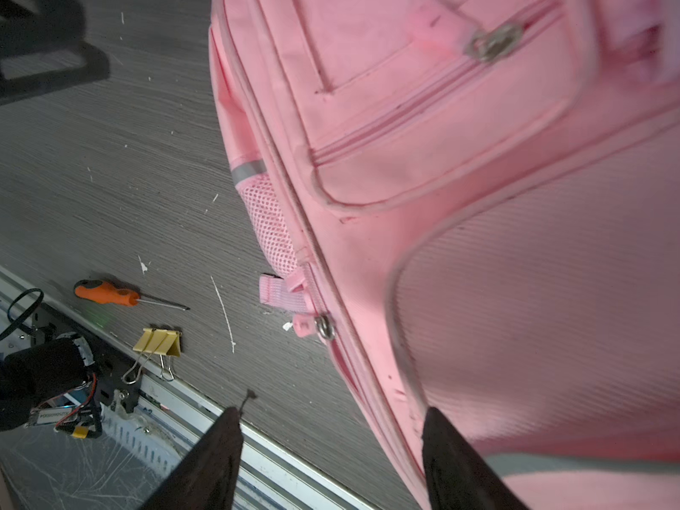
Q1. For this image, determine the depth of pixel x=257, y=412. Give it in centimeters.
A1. Somewhere near 29.8 centimeters.

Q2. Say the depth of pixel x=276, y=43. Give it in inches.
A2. Around 5.4 inches.

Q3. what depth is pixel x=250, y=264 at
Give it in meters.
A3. That's 0.279 meters.

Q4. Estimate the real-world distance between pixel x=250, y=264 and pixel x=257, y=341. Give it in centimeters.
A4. Somewhere around 7.4 centimeters.

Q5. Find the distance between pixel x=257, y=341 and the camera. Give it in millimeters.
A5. Roughly 287 millimeters from the viewpoint.

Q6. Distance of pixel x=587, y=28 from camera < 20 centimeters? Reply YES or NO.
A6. YES.

